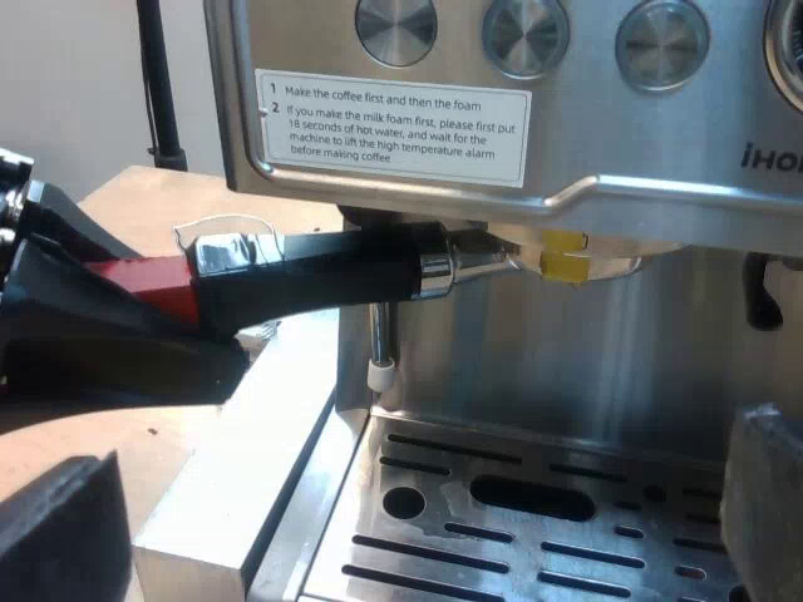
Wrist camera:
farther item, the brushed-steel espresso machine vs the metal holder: The metal holder.
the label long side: 7 cm.
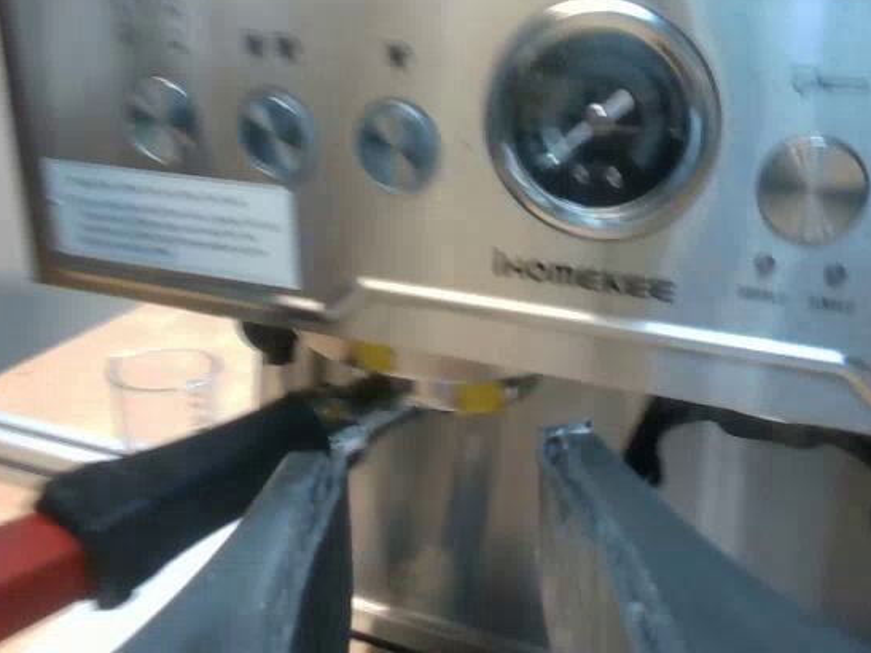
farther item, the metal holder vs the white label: The metal holder.
